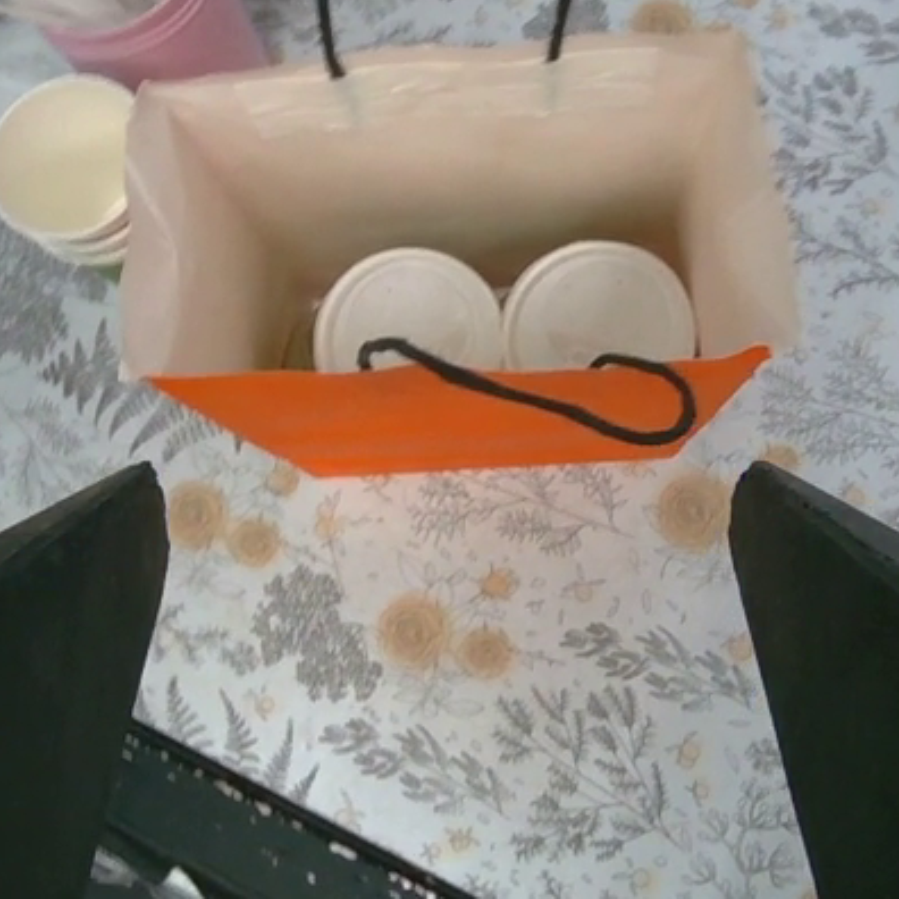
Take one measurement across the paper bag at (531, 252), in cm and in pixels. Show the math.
Physical span ≈ 21.5 cm
Edge pixels: (213, 77), (752, 373)
Span in the image = √((752 − 213)² + (373 − 77)²) = 615 px
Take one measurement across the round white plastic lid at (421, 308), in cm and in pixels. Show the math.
Physical span ≈ 8.2 cm
Edge pixels: (318, 310), (497, 307)
Span in the image = √((497 − 318)² + (310 − 307)²) = 179 px
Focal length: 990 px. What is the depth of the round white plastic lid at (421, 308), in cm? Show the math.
Depth = focal length × physical span ÷ span in the image = 990 × 8.2 ÷ 179 = 45.4 cm
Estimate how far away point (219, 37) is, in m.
0.544
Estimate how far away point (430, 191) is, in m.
0.443
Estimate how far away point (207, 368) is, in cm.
37.3
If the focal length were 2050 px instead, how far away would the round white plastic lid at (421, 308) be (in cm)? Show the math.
Depth = focal length × physical span ÷ span in the image = 2050 × 8.2 ÷ 179 = 93.9 cm
